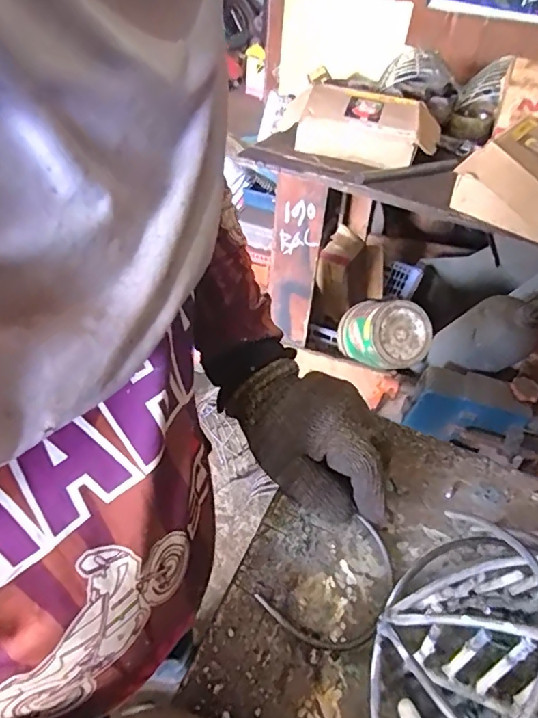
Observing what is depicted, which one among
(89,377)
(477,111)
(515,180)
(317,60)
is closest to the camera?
(89,377)

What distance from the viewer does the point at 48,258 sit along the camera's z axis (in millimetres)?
189

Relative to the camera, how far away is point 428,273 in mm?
1827

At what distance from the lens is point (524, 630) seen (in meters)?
0.248

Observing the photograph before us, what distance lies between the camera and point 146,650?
30.9cm

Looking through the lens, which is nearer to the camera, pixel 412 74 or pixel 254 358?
pixel 254 358

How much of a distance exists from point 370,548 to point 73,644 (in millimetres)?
220

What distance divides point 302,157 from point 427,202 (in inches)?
11.71

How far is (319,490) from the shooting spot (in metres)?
0.389

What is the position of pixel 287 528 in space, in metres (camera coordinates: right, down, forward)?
(0.014, 0.130, 0.398)

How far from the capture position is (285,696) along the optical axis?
327mm

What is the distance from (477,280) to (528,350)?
62.5 centimetres

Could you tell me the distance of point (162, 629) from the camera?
0.317 meters

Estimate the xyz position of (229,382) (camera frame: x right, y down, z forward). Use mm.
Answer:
(-32, 19, 419)

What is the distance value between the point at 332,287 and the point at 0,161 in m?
1.456

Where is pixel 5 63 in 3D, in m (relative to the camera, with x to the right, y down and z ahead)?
(-0.079, -0.088, 0.154)

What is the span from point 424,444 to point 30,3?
0.413 meters

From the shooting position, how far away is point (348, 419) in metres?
0.387

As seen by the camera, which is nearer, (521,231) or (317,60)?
(521,231)

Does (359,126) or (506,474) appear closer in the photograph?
(506,474)

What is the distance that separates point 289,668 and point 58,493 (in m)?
0.197

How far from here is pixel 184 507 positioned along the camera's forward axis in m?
0.304

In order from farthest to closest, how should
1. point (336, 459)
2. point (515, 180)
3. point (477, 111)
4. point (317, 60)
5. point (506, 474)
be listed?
point (317, 60)
point (477, 111)
point (515, 180)
point (506, 474)
point (336, 459)
